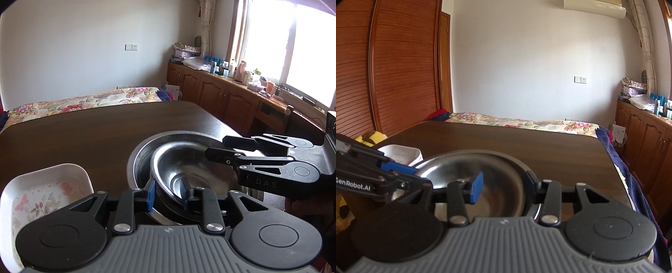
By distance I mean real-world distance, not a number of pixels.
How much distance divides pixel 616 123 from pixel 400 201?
2360 millimetres

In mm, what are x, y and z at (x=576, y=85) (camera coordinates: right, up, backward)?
(972, 706, -1861)

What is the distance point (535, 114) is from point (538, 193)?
2172 mm

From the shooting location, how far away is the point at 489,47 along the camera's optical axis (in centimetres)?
200.5

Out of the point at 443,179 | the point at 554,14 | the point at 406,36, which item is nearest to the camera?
the point at 443,179

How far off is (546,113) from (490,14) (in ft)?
5.727

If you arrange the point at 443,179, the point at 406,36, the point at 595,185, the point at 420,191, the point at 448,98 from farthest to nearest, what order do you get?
the point at 448,98 > the point at 406,36 > the point at 595,185 > the point at 443,179 > the point at 420,191

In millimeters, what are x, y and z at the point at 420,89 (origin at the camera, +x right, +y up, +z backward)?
(-721, 419, -1149)

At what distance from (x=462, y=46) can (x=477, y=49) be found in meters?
0.279

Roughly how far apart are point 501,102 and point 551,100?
72.3cm

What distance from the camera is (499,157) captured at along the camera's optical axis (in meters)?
0.180

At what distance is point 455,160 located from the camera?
0.627 feet

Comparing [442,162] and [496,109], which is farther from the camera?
[496,109]

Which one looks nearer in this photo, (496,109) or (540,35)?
(540,35)

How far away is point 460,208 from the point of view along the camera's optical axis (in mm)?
66

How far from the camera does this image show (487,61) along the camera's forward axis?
2.097m

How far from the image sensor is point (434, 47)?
3.845 feet

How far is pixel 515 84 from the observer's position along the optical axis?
2117mm

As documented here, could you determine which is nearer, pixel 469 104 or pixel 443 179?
pixel 443 179

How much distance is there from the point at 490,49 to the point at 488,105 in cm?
85.3

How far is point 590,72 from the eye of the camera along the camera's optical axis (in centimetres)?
173.1

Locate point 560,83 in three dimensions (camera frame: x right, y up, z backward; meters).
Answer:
(0.747, 0.735, -1.924)

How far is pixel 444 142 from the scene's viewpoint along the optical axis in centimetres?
40.6
